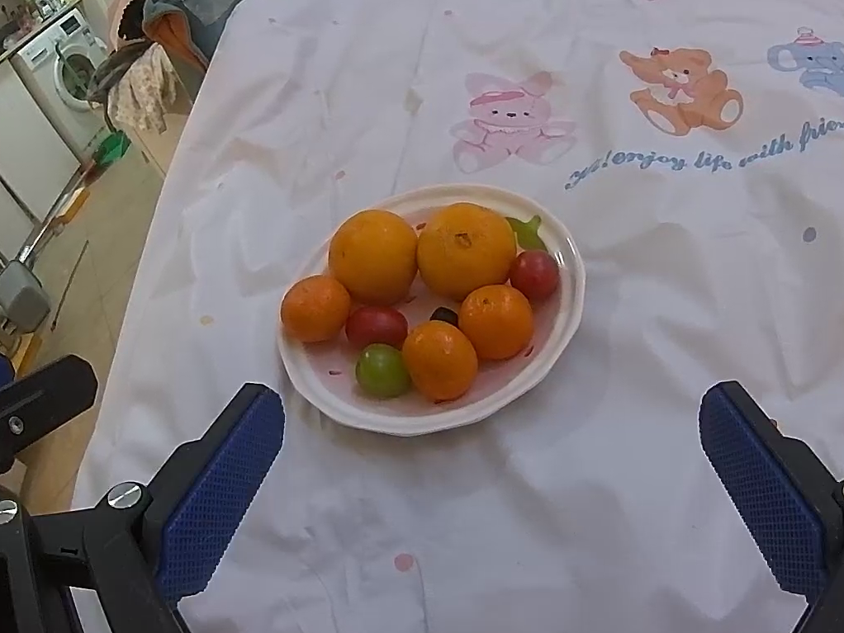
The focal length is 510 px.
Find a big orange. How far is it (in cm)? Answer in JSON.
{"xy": [467, 243], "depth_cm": 30.4}
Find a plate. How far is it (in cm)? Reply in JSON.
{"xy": [320, 370], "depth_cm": 29.8}
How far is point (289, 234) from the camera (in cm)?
39.5
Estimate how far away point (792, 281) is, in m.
0.27
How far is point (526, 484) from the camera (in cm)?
22.9
